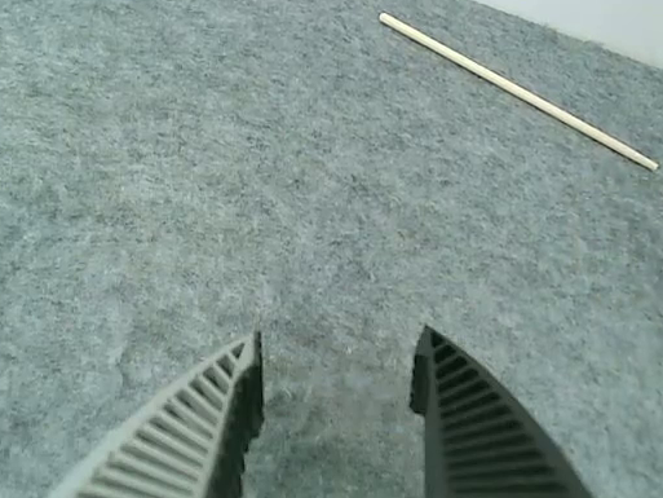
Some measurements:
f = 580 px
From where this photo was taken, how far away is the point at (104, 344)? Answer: About 19.3 cm from the camera.
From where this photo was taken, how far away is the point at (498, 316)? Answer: About 25.9 cm from the camera.
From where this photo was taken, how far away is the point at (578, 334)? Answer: About 26.7 cm from the camera.
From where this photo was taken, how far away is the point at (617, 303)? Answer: About 28.8 cm from the camera.
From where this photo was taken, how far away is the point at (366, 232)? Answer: About 26.3 cm from the camera.
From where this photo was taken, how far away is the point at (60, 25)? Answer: About 27.7 cm from the camera.
